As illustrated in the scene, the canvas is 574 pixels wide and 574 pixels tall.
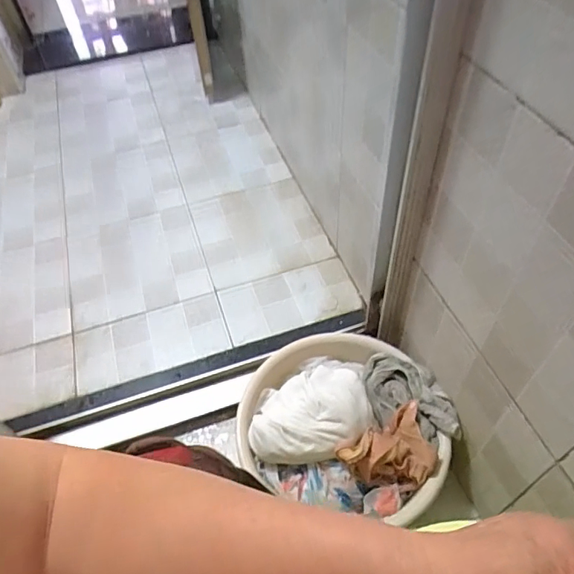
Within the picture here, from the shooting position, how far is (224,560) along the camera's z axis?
0.843ft

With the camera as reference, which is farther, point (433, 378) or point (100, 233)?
point (100, 233)

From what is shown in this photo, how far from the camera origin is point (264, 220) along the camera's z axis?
1.21 meters

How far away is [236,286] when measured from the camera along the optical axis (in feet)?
3.43

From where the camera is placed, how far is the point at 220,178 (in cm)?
130.2

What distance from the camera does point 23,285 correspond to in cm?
106.3

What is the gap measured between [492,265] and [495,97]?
19.6 cm

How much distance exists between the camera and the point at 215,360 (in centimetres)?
93.3

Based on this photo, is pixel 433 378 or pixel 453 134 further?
pixel 433 378

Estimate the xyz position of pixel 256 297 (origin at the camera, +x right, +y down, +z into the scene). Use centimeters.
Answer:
(-6.4, 2.3, 101.7)

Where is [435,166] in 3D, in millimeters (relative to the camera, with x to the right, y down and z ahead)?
(181, -147, 584)

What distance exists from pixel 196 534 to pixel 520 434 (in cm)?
44.9

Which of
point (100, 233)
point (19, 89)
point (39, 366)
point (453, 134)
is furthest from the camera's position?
point (19, 89)

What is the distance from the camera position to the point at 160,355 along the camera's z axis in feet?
3.09

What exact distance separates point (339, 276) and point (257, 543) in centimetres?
82.3

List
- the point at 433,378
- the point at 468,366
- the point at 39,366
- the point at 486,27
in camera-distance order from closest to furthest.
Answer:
1. the point at 486,27
2. the point at 468,366
3. the point at 433,378
4. the point at 39,366

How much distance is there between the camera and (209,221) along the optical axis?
1190 millimetres

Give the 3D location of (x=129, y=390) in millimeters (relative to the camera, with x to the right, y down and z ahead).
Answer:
(-288, 189, 872)

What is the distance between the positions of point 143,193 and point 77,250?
0.23 metres

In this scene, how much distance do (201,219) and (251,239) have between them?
145mm

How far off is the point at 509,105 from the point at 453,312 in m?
0.29

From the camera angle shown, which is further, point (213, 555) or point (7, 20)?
point (7, 20)

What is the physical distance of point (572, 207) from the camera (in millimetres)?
406
